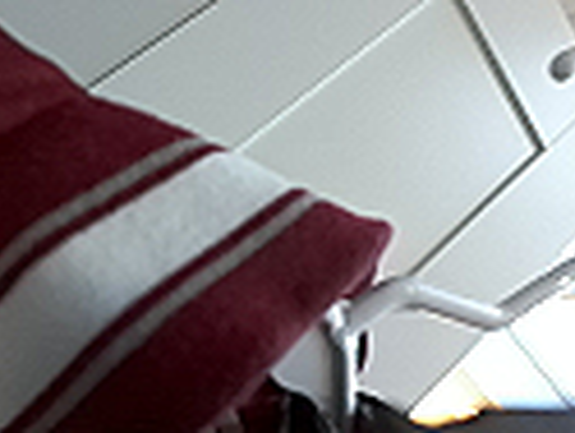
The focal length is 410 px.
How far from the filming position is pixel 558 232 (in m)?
0.444

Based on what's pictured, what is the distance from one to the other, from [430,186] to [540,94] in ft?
0.598

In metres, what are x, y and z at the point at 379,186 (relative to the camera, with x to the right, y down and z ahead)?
(0.077, -0.025, 0.362)

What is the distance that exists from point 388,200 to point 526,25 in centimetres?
24.1

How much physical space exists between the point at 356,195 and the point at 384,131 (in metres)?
0.069

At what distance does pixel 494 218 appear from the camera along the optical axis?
0.409 metres

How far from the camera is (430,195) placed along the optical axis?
0.380 m

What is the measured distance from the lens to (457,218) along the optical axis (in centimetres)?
39.2

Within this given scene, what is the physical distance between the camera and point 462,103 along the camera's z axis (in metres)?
0.406

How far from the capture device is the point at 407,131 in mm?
383

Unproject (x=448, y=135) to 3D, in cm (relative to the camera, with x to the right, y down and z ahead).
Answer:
(14.5, -7.3, 39.4)

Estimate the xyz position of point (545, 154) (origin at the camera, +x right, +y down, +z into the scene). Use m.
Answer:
(0.258, -0.062, 0.447)

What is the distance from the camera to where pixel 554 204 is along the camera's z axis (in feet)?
1.458

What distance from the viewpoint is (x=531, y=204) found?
432 mm

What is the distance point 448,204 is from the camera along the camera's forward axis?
1.273ft
